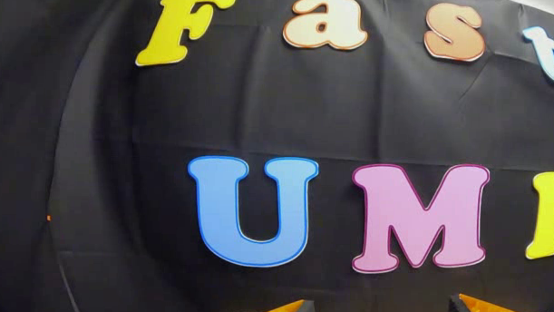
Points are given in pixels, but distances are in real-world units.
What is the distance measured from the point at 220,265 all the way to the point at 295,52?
65.2 cm

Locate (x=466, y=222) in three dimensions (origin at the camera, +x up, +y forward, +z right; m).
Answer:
(-0.196, 0.588, 0.459)

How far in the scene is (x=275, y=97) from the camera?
711 mm

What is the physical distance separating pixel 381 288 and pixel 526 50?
914 millimetres

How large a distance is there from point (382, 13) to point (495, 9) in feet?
1.33

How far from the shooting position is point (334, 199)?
666 mm

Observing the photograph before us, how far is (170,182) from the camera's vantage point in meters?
0.75

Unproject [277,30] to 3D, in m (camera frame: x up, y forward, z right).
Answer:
(0.381, 0.725, -0.022)

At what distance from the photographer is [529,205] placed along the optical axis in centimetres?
54.5

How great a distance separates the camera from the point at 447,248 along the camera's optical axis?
59.5 cm

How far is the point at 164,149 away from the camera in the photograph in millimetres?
761

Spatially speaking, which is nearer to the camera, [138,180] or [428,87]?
[428,87]

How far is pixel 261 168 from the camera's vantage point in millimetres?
703

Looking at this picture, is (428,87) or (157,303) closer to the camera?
(428,87)

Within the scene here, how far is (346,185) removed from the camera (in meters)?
0.66

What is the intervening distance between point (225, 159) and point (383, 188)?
39.5 cm

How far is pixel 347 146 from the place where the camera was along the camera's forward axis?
2.194 feet

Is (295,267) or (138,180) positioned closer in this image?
(295,267)

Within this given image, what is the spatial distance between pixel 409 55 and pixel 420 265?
2.049ft

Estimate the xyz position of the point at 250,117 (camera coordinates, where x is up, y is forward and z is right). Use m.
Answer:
(0.107, 0.718, -0.069)

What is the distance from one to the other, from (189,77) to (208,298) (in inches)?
26.84
